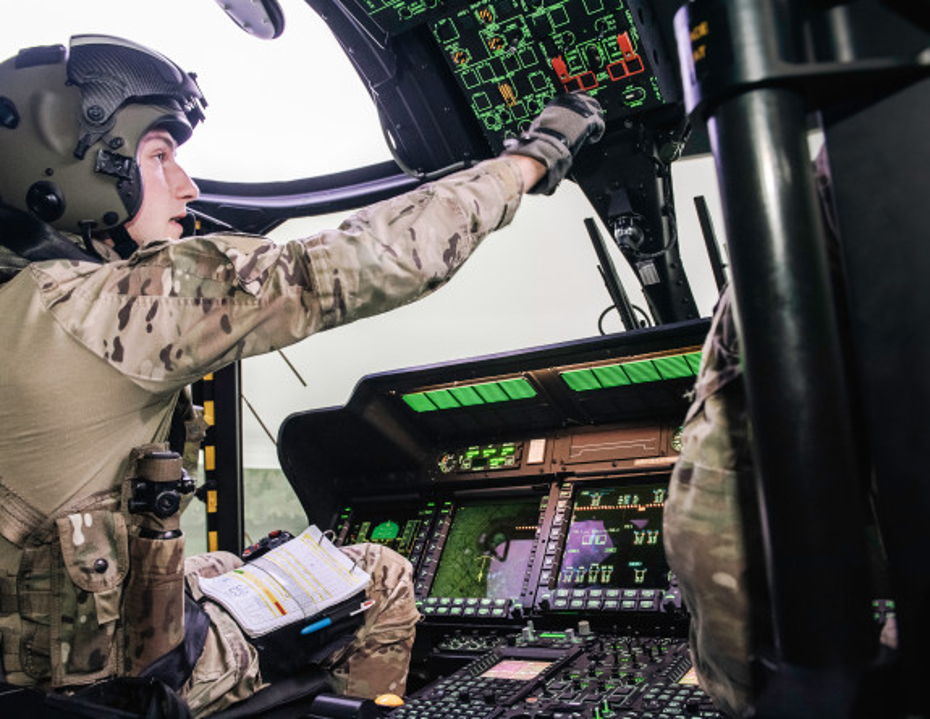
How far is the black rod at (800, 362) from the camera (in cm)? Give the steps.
Edge pixels: (756, 90), (834, 664)
True span ≈ 35.5 cm
Apparent span = √((834 − 756)² + (664 − 90)²) = 579 px
Focal length ≈ 770 px
Distance = focal length × true span / apparent span = 770 × 35.5 / 579 = 47.2 cm
